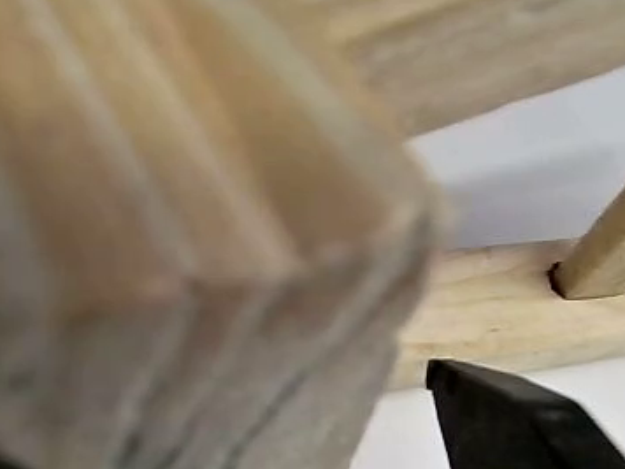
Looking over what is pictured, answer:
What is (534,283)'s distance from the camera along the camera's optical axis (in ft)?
0.599

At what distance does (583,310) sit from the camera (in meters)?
0.179

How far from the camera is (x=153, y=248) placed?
0.164ft

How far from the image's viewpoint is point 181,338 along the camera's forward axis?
0.176ft

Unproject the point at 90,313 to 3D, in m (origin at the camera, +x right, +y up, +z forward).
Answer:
(-0.020, -0.007, 0.047)

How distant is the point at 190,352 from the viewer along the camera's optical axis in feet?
0.183

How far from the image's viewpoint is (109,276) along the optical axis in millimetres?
49

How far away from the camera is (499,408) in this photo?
0.075 meters

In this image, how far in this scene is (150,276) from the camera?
0.049 metres

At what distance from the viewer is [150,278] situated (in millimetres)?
49
